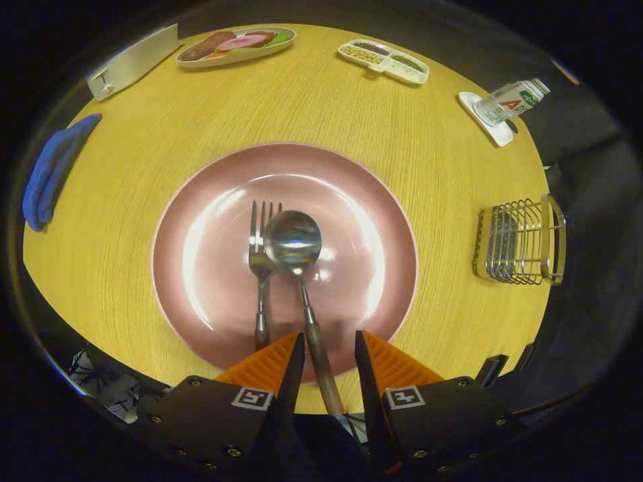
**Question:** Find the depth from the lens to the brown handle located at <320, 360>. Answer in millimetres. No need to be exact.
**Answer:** 135 millimeters

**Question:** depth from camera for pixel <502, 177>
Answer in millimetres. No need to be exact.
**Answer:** 262 millimeters

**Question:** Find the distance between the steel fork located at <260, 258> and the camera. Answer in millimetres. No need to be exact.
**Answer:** 166 millimeters

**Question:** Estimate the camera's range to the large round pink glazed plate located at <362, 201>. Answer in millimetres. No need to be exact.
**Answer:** 184 millimeters

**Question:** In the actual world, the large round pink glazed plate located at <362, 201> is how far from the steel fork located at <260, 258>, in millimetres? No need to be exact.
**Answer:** 100 millimeters

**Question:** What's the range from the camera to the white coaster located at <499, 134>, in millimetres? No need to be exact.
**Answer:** 276 millimeters

